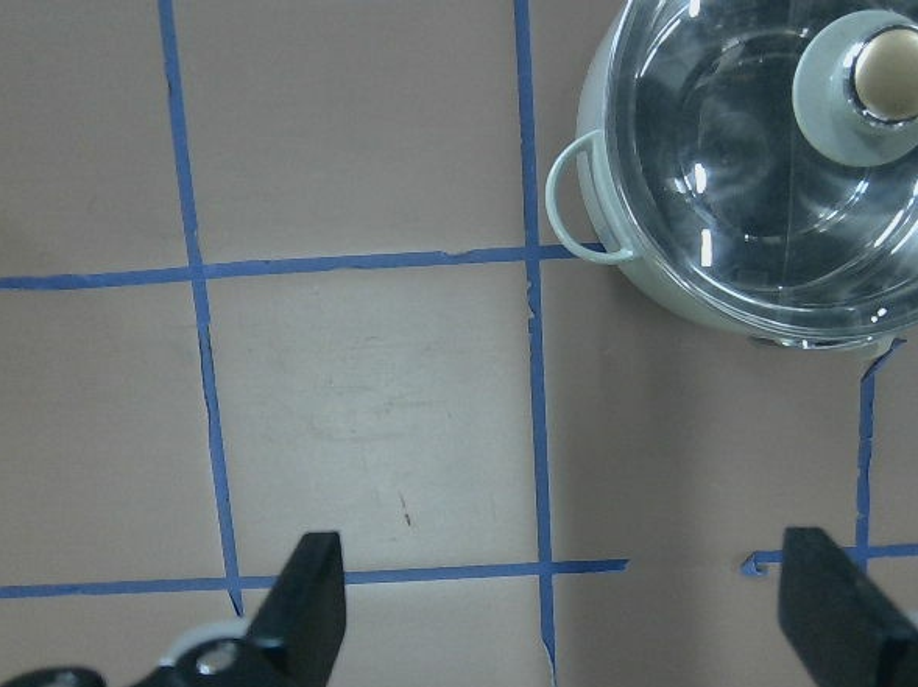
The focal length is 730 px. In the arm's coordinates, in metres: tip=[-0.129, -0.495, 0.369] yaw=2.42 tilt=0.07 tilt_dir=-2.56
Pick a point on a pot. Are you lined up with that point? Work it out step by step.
Pot: pixel (784, 159)
Going straight down, the gripper lands at: (527, 352)
Error right in the picture ≈ 0.163 m
Error up in the picture ≈ 0.125 m
Picture right, in the arm's axes = (cos(yaw), sin(yaw)) = (cos(2.42), sin(2.42)) = (-0.751, 0.661)
Picture up, in the arm's axes = (-sin(yaw), cos(yaw)) = (-0.661, -0.751)
Move = error right × picture right + error up × picture up = 0.163 × (-0.751, 0.661) + 0.125 × (-0.661, -0.751) = (-0.205, 0.014) m
Goal = tip + move = (-0.129, -0.495) + (-0.205, 0.014) = (-0.334, -0.481) m
Length of the move = √((-0.205)² + 0.014²) = 0.205 m
Lined up (within 0.02 m)? 0.205 ≥ 0.02, so no
